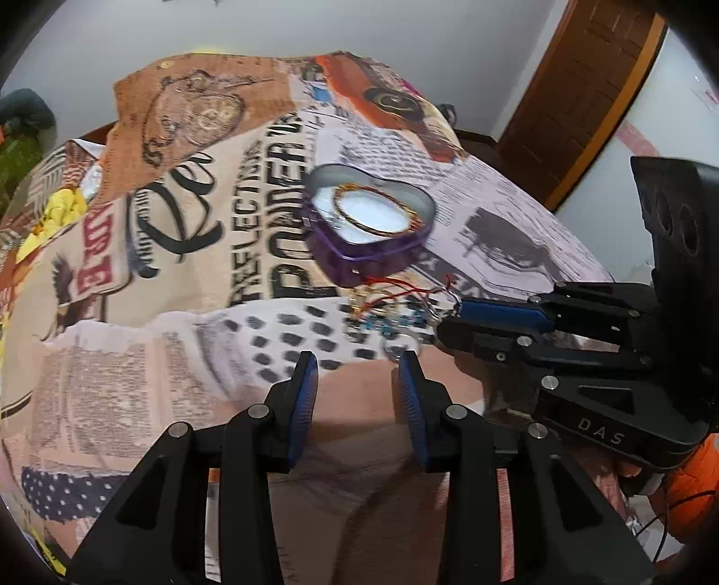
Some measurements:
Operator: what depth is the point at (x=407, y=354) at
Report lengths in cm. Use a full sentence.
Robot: The point at (x=407, y=354) appears at a camera distance of 11.5 cm.
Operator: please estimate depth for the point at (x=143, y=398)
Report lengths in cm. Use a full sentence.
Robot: The distance between the lens and the point at (x=143, y=398) is 10.5 cm.
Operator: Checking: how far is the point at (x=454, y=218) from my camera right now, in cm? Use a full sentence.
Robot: The point at (x=454, y=218) is at a depth of 24.4 cm.
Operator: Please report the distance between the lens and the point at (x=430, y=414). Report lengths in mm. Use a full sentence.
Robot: The camera is separated from the point at (x=430, y=414) by 80 mm.
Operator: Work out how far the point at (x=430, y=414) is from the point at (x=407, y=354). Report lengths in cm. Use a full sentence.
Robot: distance from the point at (x=430, y=414) to the point at (x=407, y=354) is roughly 3.7 cm
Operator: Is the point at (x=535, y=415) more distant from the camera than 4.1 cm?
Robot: Yes
